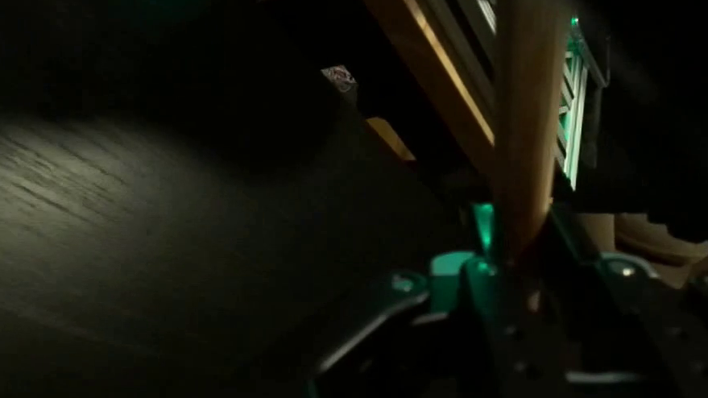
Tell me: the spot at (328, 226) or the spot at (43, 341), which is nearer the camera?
the spot at (43, 341)
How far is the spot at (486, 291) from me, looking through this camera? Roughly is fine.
115 millimeters
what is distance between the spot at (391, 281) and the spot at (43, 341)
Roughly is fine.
201 millimeters
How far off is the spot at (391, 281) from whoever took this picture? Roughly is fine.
120 millimeters
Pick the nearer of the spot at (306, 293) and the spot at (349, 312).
the spot at (349, 312)
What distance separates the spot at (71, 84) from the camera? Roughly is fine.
277 millimeters
